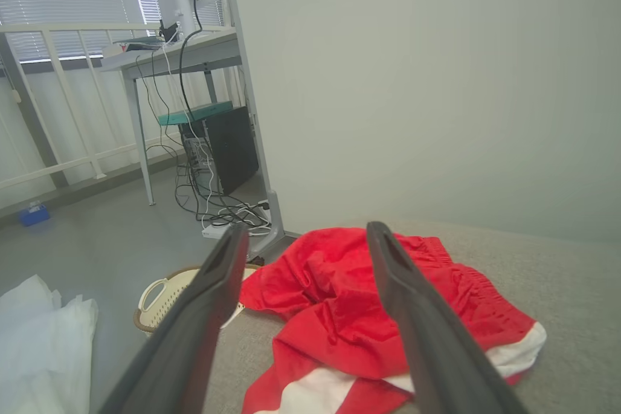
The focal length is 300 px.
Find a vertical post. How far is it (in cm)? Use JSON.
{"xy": [45, 32], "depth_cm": 150.8}
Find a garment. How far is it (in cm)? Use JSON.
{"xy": [338, 372], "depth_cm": 23.2}
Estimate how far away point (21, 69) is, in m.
1.491
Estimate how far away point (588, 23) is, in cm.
46.0
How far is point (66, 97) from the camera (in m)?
1.669
